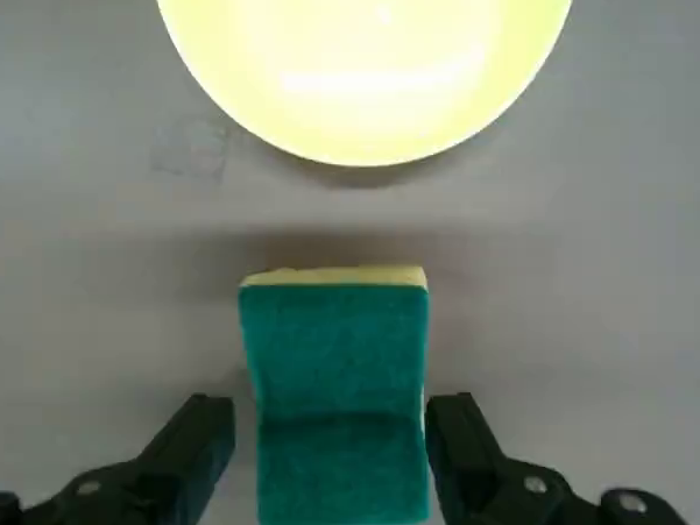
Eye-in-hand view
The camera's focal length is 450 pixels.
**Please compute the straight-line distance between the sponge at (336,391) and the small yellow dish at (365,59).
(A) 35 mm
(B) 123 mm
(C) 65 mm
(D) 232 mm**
B

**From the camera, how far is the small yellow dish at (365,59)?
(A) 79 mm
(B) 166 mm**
B

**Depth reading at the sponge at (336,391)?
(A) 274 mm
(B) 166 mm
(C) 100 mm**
B

